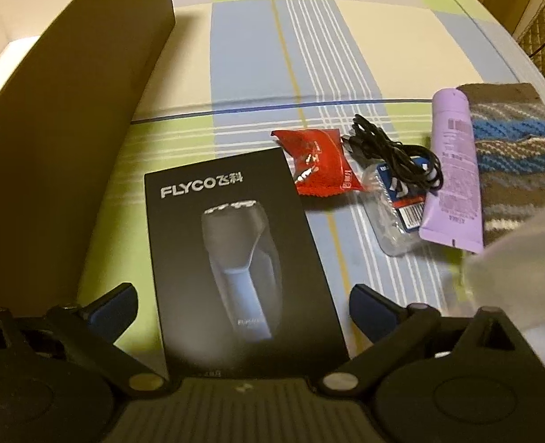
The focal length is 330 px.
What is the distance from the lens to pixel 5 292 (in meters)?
0.111

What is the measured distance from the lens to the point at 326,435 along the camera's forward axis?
49 mm

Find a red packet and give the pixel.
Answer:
(315, 166)

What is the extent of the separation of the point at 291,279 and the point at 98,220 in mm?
135

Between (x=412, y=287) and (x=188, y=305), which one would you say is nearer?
(x=188, y=305)

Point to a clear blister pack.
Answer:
[395,213]

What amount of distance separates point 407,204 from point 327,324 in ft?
0.300

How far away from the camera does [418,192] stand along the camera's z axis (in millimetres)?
190

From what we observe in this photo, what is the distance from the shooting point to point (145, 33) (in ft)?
0.735

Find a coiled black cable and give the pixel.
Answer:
(395,157)

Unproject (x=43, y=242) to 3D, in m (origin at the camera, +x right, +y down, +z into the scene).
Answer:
(-0.116, 0.012, 0.140)

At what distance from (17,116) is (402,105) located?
0.274 metres

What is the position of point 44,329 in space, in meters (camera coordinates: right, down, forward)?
(-0.064, 0.032, 0.074)

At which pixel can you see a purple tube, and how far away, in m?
[453,172], 0.179 m

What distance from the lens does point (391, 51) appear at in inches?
11.38

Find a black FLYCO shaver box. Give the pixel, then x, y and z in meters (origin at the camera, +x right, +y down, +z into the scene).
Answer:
[239,244], at (-0.015, 0.011, 0.158)

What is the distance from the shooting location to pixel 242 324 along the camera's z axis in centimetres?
14.3

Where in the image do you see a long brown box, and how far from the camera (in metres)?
[75, 101], 0.149 metres

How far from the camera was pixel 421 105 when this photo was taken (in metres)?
0.259

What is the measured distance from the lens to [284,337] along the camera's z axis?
0.463ft

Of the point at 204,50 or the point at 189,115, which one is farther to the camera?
the point at 204,50

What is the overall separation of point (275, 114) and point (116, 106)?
0.118 metres

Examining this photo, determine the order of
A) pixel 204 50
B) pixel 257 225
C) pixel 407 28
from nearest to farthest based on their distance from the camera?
1. pixel 257 225
2. pixel 204 50
3. pixel 407 28
